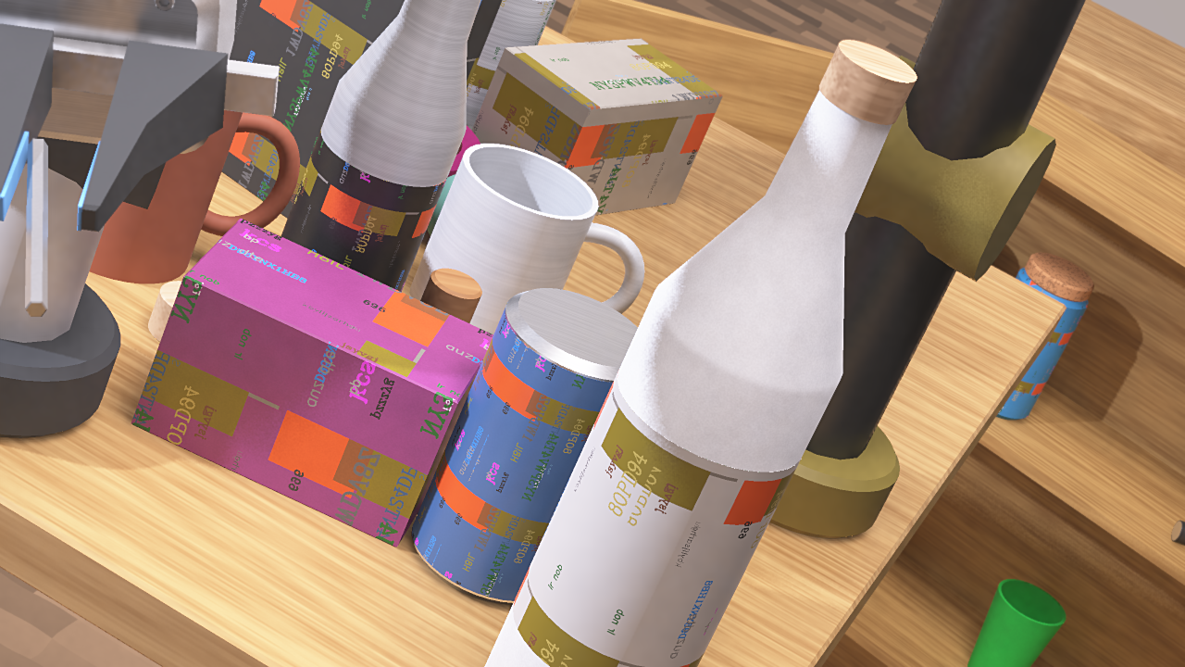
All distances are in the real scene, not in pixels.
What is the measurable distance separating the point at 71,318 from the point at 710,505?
0.970 feet

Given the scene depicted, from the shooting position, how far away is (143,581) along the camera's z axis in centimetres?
99.1

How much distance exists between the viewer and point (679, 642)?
96.7 cm

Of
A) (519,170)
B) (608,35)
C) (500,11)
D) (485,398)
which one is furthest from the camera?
(608,35)

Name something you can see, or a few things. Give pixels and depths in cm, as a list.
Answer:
- can (518, 439): 103.4 cm
- mug (519, 233): 123.9 cm

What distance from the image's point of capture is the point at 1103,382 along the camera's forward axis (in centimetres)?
252.2

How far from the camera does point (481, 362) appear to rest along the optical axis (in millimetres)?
1055

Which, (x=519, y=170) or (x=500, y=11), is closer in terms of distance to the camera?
(x=519, y=170)

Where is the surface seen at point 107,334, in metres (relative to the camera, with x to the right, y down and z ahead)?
(-0.203, 0.001, 1.070)

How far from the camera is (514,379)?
1.03 metres

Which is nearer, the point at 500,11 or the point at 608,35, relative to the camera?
the point at 500,11

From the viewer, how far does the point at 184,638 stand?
98.9 centimetres

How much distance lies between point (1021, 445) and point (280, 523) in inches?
56.98

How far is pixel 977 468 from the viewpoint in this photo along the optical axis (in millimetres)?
2618

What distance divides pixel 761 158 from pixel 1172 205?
0.84 metres

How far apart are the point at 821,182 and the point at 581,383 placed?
16.5 cm

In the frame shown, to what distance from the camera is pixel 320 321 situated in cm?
106.2

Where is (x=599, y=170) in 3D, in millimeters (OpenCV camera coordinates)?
(4, -91, 1434)
